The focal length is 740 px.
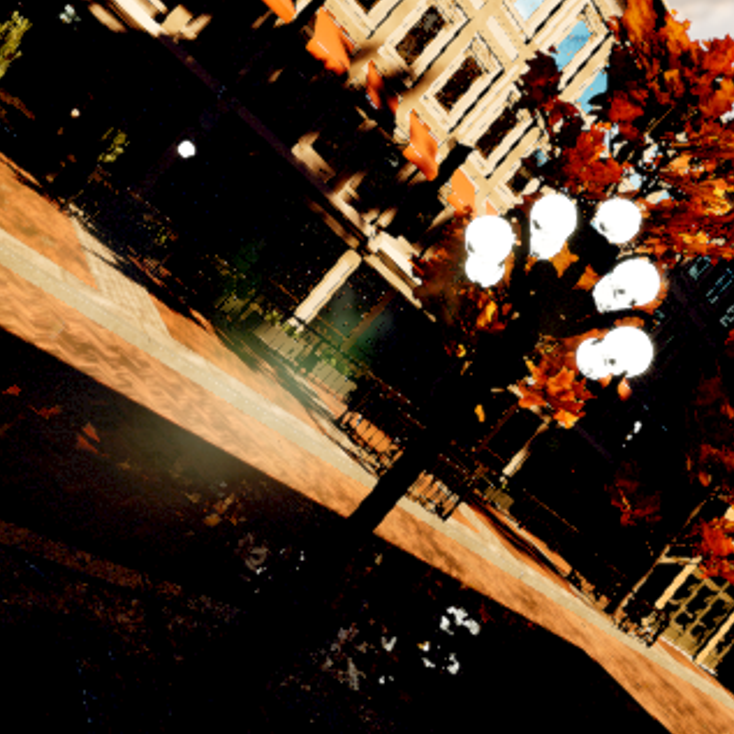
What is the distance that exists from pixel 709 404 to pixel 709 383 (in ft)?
1.87

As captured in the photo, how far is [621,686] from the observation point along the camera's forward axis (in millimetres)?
14420

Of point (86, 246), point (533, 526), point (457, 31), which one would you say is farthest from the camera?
point (533, 526)

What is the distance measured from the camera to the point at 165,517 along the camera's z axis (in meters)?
6.38

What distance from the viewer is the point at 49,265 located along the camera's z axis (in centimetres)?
970

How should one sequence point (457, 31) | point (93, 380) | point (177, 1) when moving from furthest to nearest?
point (457, 31)
point (177, 1)
point (93, 380)

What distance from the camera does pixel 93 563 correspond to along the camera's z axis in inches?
187

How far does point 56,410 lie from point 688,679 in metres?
21.7

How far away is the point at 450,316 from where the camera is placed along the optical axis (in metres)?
14.7

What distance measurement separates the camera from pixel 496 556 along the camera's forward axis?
15516mm

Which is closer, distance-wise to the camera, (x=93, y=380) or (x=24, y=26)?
(x=93, y=380)

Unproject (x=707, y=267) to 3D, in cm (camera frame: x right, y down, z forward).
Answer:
(1188, -348, 2492)

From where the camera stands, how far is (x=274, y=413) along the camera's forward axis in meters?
11.9

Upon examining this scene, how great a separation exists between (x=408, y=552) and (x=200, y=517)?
5077mm

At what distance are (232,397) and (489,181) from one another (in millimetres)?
11093

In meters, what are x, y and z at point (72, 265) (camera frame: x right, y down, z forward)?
(-4.13, -1.47, 10.65)

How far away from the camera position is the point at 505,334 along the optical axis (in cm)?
412

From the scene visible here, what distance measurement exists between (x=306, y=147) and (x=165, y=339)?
7.69m

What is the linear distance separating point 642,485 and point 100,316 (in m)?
16.3

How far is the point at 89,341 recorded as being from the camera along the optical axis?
878 centimetres

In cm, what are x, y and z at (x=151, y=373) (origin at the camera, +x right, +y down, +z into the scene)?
(-266, 6, 947)

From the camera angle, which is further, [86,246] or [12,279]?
[86,246]

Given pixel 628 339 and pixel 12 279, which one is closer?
pixel 628 339
